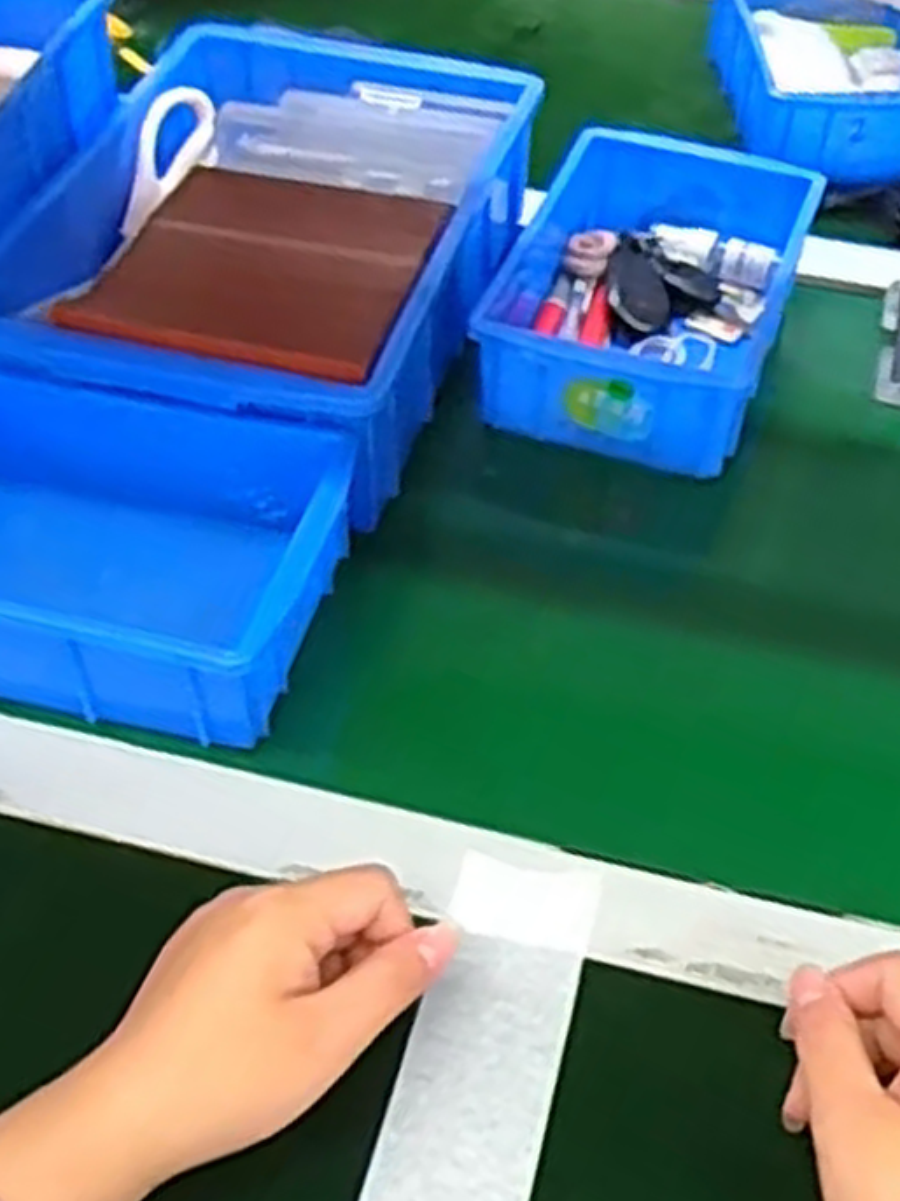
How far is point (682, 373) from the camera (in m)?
0.643
